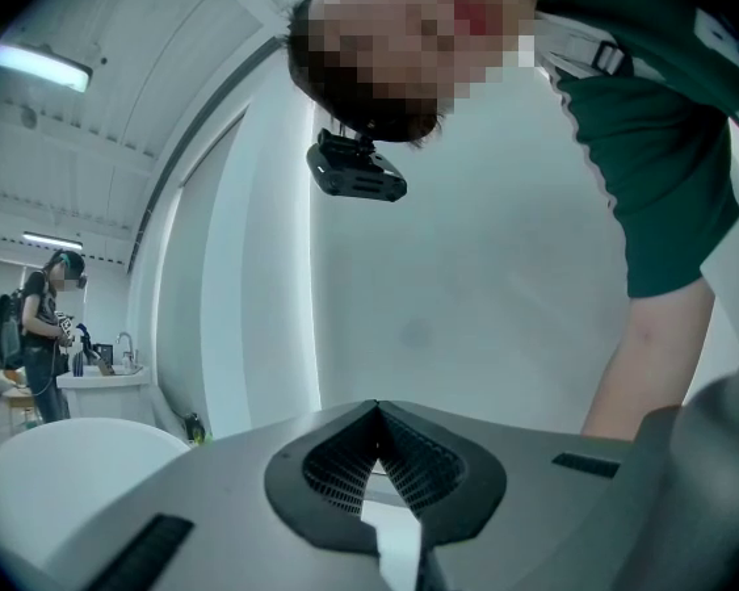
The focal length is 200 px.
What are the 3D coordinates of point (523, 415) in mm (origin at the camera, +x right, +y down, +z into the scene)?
(247, 190, 236)

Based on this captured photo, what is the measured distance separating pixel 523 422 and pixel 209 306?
636 mm

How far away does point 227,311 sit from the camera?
327mm

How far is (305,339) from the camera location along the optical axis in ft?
1.370

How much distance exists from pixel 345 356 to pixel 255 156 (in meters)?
0.525

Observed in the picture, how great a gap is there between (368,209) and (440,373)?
1.187 ft

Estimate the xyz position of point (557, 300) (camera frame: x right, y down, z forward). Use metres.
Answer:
(0.296, 0.003, 0.242)

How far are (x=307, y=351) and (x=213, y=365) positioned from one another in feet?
0.666

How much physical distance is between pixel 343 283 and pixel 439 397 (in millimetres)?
288

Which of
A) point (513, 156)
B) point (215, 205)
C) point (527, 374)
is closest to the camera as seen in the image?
point (527, 374)

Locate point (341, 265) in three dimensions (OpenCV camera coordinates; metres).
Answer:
(-0.059, -0.064, 0.423)

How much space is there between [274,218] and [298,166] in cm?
22.5

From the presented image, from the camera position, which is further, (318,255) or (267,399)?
(318,255)

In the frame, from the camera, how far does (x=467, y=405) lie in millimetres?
278

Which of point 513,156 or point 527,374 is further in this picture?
point 513,156

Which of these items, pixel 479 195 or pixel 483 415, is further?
pixel 479 195

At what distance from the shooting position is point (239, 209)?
371 mm

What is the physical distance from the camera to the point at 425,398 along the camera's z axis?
1.015 feet

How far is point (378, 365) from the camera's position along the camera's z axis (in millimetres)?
355

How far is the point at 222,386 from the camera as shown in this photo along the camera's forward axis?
0.307 meters

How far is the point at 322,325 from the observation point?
1.385 ft

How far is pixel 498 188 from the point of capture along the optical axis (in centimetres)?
30.6

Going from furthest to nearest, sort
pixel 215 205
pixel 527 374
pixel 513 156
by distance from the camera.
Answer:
pixel 215 205 → pixel 513 156 → pixel 527 374
